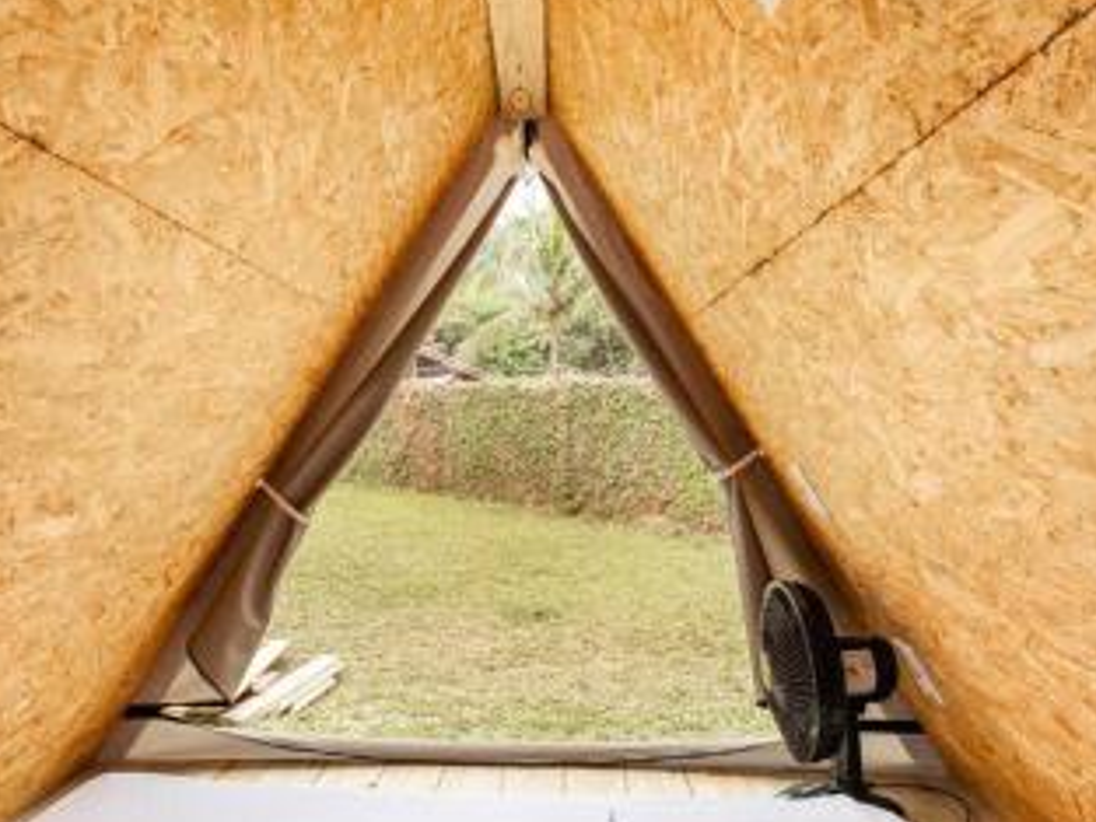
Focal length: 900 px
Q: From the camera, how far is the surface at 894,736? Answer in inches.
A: 63.1 inches
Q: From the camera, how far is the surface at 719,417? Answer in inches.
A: 63.2 inches
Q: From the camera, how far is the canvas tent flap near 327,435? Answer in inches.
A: 62.4 inches
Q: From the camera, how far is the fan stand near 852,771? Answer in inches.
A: 53.7 inches
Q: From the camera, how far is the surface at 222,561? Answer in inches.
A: 62.2 inches
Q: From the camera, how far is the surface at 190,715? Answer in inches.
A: 66.1 inches
